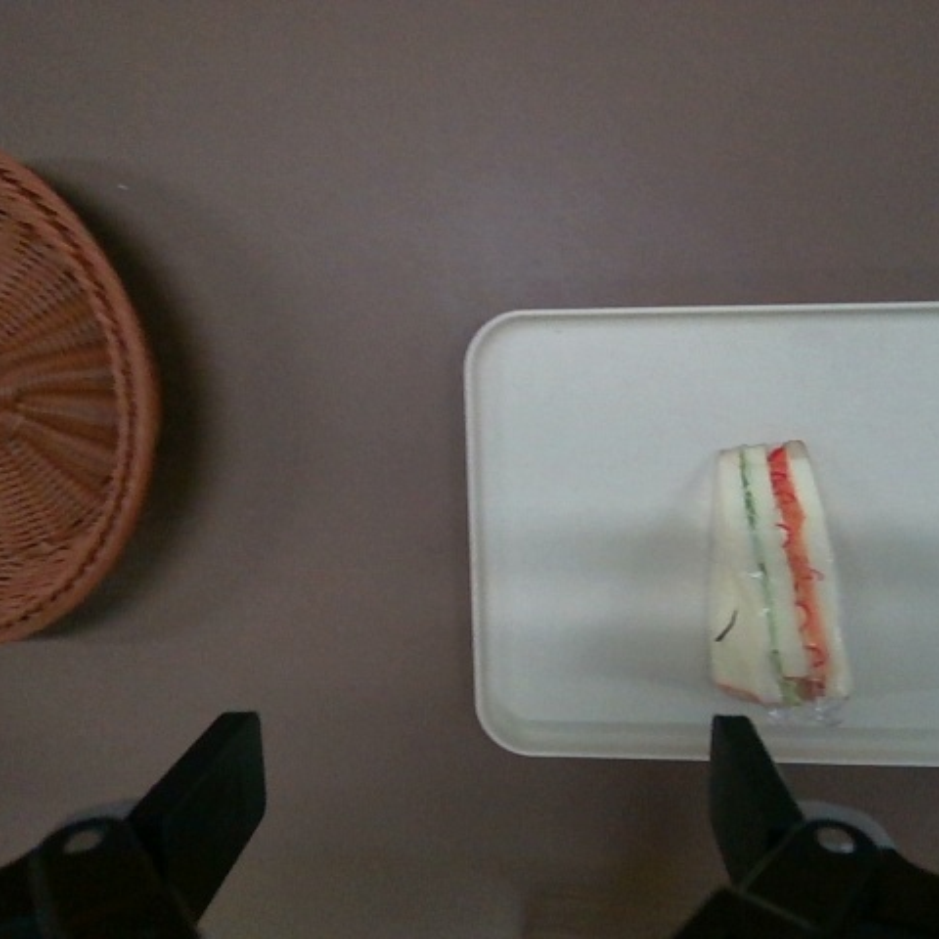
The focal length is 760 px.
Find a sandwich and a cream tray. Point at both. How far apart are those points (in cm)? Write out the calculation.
Sandwich: at (779, 578), depth: about 42.0 cm
Cream tray: at (583, 490), depth: about 44.5 cm
Offset across the image: about 11.8 cm
Depth offset = 44.5 - 42.0 = 2.5 cm
Straight-line distance = sqrt(offset across the image^2 + depth offset^2) = sqrt(11.8^2 + 2.5^2) = 12.1 cm
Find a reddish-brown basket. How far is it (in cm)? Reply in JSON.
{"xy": [16, 470], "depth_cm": 46.4}
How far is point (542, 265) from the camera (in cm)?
43.0
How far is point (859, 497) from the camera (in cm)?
43.1
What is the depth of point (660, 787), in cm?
46.9
